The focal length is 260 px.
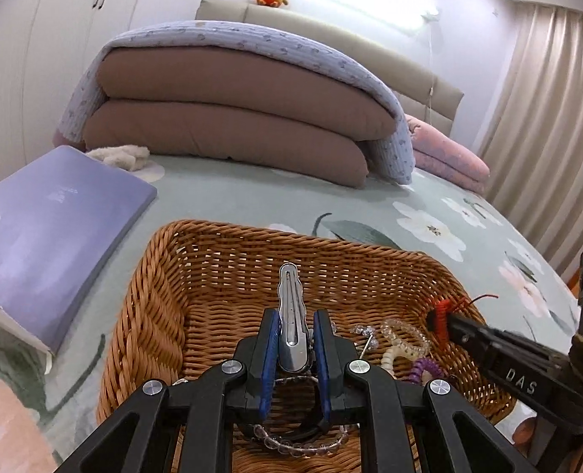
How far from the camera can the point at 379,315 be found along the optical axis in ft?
0.789

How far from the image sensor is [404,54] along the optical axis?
1380 millimetres

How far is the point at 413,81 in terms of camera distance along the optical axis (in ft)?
4.561

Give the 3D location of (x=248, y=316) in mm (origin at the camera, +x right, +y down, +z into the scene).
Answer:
(-35, 65, 203)

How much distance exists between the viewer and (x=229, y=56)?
0.379 m

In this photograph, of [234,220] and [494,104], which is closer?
[234,220]

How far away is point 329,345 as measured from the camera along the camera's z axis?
0.280 ft

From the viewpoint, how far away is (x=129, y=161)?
1.050 ft

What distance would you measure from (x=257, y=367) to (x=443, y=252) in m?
0.471

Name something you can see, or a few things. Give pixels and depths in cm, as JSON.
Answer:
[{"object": "wicker basket", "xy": [164, 298], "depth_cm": 15.7}]

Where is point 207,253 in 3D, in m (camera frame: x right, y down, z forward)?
(-0.067, 0.013, 0.201)

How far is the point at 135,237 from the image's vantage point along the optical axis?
25.2cm

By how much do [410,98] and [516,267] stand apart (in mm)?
1392

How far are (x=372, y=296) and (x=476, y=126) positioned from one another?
94.22 inches

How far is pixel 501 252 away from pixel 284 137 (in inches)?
26.62

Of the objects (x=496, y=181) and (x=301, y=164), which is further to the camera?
(x=496, y=181)

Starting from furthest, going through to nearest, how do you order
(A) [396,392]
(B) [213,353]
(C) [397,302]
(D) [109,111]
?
(D) [109,111], (C) [397,302], (B) [213,353], (A) [396,392]

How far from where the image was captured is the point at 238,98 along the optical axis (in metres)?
0.424
